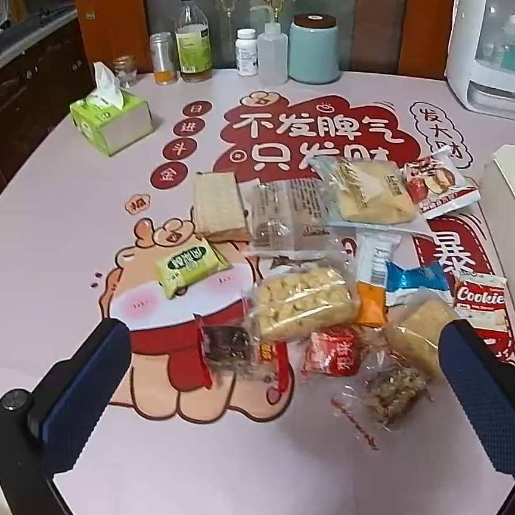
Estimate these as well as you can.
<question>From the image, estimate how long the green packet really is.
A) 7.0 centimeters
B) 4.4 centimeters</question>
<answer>A) 7.0 centimeters</answer>
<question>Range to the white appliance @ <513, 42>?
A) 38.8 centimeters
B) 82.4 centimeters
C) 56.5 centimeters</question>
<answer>C) 56.5 centimeters</answer>
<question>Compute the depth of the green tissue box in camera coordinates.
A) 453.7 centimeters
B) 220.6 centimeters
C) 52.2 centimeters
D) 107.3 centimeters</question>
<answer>C) 52.2 centimeters</answer>
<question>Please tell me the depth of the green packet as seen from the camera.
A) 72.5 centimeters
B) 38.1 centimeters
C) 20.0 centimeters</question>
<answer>B) 38.1 centimeters</answer>
